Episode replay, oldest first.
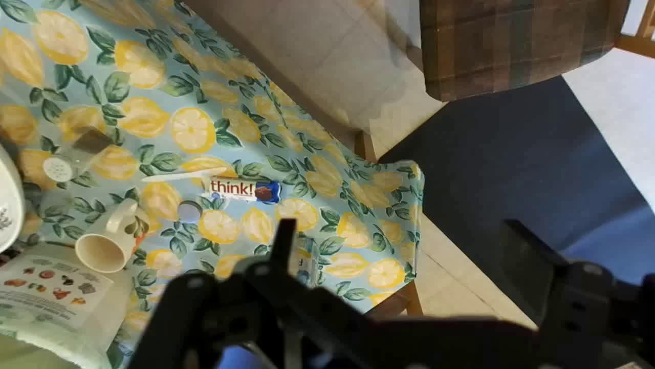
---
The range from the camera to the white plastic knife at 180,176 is 0.65 metres.
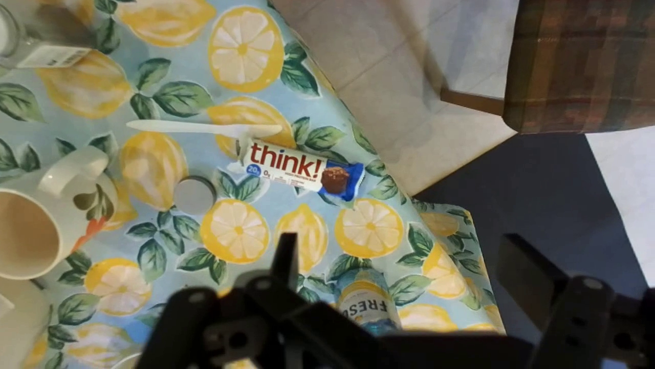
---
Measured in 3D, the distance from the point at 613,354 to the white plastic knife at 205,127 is 0.36 metres.
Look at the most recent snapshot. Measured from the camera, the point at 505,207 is 1.26 metres away.
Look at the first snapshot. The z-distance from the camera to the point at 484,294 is 1.83 metres.
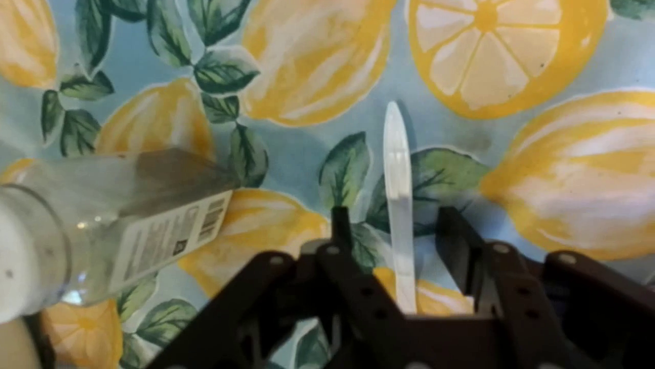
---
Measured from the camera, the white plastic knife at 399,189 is 0.17 metres away.
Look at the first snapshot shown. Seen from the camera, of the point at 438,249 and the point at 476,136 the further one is the point at 438,249.
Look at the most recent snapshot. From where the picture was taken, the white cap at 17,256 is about 0.10 metres away.
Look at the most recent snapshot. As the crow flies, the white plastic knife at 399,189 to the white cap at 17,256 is 0.13 metres.
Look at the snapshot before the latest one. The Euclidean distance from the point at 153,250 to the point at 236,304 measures 0.37 metres.
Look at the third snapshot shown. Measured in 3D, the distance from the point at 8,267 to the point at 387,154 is 0.14 metres.
